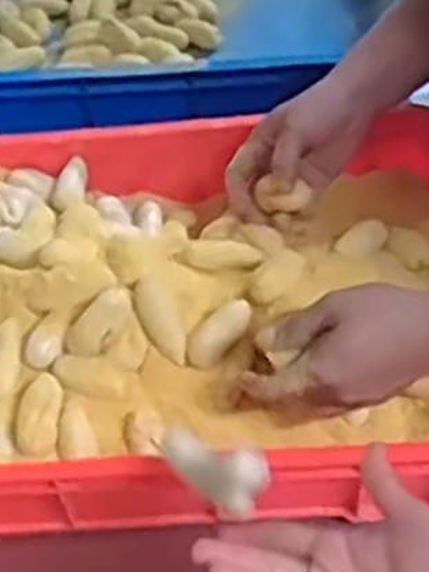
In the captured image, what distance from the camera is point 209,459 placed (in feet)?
2.045

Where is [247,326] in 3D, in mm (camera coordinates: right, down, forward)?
(27, 34, 766)

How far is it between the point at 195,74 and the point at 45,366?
0.423m

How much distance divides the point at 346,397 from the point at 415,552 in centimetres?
19.0

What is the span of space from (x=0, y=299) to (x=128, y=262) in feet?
0.371

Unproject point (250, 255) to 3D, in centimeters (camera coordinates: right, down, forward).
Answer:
(3.2, -2.7, 85.3)

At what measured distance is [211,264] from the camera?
0.847 meters

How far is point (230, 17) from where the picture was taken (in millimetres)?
1329

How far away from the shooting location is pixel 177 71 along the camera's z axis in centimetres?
102.8

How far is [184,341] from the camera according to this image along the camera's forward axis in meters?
0.770

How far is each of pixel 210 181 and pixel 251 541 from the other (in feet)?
1.668

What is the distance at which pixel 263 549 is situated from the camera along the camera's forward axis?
53.7 cm

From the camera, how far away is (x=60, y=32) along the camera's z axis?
1279 millimetres

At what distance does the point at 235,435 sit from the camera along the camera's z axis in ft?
2.455

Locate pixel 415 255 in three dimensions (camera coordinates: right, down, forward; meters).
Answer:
(0.183, -0.026, 0.853)

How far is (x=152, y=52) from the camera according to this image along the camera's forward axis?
1.219m
